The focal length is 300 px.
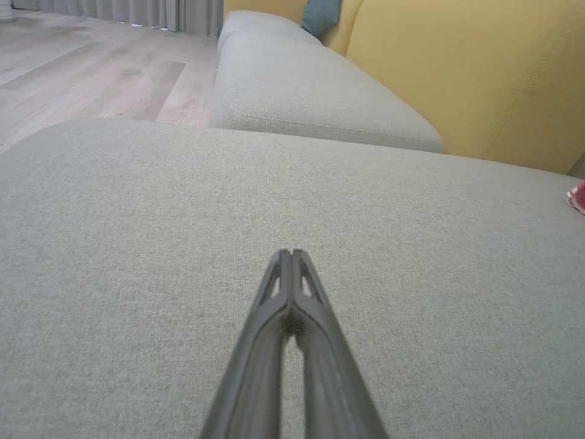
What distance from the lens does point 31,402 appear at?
0.461 feet

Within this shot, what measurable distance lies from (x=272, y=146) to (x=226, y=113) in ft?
0.919

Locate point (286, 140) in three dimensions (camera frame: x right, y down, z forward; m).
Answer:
(-0.010, -0.116, 0.445)

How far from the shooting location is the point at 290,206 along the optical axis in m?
0.295

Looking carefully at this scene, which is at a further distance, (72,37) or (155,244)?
(72,37)

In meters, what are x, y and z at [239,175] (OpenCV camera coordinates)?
(-0.058, -0.048, 0.327)

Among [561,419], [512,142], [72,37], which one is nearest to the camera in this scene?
[561,419]

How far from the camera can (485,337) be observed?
21.9cm

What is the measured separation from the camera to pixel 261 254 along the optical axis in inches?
9.42

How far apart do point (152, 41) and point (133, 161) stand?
2.827 m

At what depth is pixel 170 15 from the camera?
302.1 cm

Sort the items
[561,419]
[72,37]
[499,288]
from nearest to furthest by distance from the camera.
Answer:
1. [561,419]
2. [499,288]
3. [72,37]

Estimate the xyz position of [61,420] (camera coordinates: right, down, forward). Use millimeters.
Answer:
(-116, 101, 138)

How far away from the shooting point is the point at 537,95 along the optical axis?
2.006ft

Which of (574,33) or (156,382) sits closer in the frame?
(156,382)

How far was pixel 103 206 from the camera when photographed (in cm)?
25.6

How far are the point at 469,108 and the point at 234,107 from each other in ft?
1.833

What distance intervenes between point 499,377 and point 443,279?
0.266 feet

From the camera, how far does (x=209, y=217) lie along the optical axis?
0.263 meters

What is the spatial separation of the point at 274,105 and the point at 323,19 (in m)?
1.374

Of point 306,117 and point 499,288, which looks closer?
point 499,288

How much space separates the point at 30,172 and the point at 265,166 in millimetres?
238

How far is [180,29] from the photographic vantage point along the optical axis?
3.142 m
